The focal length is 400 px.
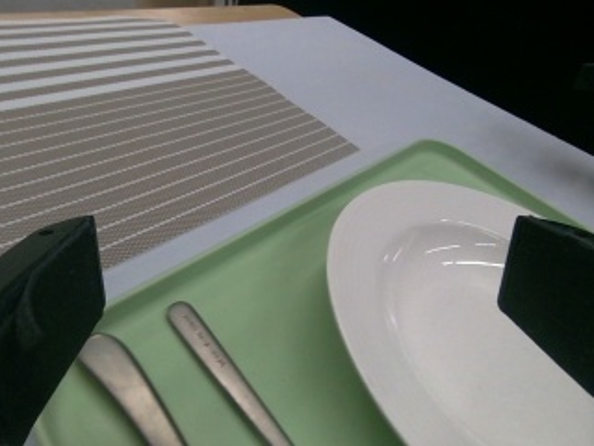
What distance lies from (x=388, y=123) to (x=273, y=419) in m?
0.328

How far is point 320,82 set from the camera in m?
0.445

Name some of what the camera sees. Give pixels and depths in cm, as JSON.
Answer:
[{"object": "plate", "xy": [440, 316], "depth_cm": 24.0}]

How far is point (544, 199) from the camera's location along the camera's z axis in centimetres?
39.6

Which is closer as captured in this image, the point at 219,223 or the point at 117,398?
the point at 117,398

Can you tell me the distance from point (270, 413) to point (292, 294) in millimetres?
65

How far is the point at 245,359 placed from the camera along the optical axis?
180 mm

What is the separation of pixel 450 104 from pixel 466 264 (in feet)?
0.974

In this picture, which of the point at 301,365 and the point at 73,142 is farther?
the point at 73,142

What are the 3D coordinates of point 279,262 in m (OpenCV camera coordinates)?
(-0.011, 0.023, 0.229)

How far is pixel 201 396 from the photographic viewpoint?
162 mm

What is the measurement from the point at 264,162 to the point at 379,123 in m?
0.164

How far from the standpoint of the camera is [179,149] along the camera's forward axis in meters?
0.280

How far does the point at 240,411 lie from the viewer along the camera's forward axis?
0.163 metres

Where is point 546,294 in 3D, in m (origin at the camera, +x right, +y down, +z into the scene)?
(0.051, 0.015, 0.088)

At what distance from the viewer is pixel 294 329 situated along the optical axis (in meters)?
0.200

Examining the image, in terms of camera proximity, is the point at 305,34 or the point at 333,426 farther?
the point at 305,34

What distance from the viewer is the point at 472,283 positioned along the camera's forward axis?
270 mm
